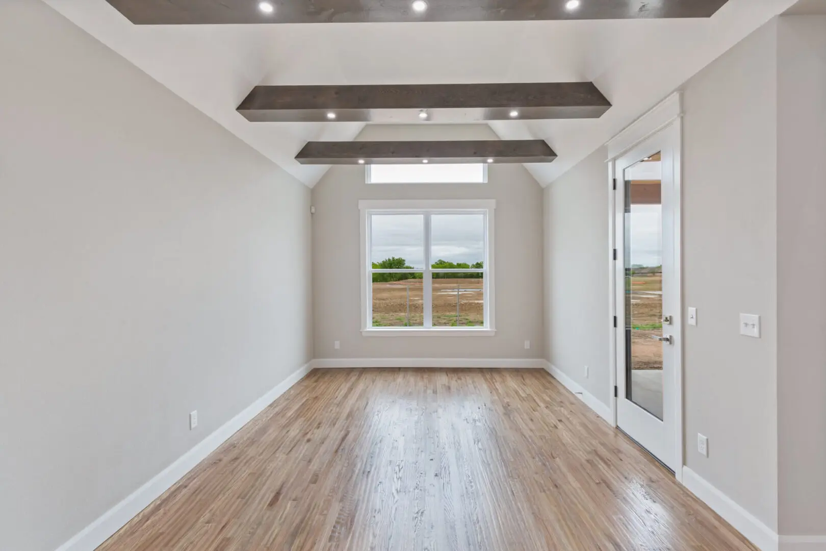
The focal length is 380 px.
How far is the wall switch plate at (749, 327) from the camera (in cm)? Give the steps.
Edge pixels: (749, 313), (749, 336)
Physical span ~ 11.7 cm
Span in pixels = 336 - 313 = 23 px
Distance from the camera = focal length * physical span / span in pixels = 380 * 11.7 / 23 = 193.3 cm
